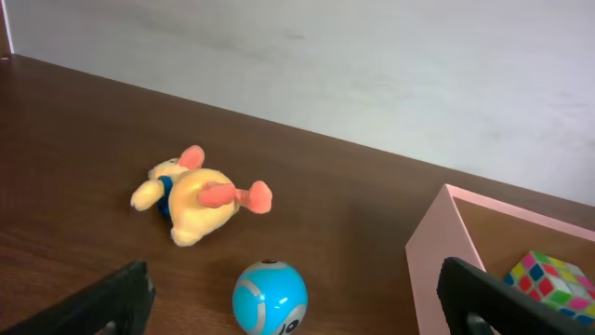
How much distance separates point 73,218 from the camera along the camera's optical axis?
11.47 inches

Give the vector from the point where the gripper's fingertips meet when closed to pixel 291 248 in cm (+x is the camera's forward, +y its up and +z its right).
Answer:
(23.8, -5.5, -0.8)

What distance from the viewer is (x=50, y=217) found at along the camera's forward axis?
28.5 cm

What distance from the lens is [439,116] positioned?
595mm

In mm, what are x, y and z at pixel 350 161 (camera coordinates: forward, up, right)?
(551, 13, 94)

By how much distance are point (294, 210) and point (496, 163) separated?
19.84 inches

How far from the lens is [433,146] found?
0.628m

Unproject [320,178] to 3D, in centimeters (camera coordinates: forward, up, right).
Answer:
(47.3, -1.5, 3.2)

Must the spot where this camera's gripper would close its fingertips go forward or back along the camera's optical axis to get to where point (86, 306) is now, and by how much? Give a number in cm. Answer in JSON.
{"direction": "back", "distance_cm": 2.8}

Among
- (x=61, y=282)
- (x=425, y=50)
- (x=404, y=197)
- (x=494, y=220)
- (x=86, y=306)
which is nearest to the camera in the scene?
(x=86, y=306)

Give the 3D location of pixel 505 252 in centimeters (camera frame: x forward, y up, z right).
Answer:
(36.0, -10.2, 24.8)

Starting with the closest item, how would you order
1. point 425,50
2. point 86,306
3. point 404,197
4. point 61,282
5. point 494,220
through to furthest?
point 86,306, point 61,282, point 494,220, point 404,197, point 425,50

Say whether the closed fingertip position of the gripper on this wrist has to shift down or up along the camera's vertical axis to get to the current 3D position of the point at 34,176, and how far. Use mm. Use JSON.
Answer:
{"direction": "up", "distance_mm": 25}

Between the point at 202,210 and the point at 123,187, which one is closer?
the point at 202,210

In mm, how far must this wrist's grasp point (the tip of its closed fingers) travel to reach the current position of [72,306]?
57

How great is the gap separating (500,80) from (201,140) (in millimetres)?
549

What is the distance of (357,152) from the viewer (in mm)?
589

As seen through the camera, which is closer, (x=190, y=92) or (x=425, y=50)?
(x=425, y=50)

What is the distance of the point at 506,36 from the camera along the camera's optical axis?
0.520 m

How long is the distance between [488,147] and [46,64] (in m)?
0.885

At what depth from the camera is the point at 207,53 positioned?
551 mm

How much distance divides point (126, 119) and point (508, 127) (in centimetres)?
70.3

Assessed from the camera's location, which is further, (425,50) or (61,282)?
(425,50)

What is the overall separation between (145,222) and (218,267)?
9.3 cm

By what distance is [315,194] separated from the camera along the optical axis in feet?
1.418

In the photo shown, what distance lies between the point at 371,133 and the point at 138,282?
57.4 cm

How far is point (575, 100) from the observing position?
57.1 cm
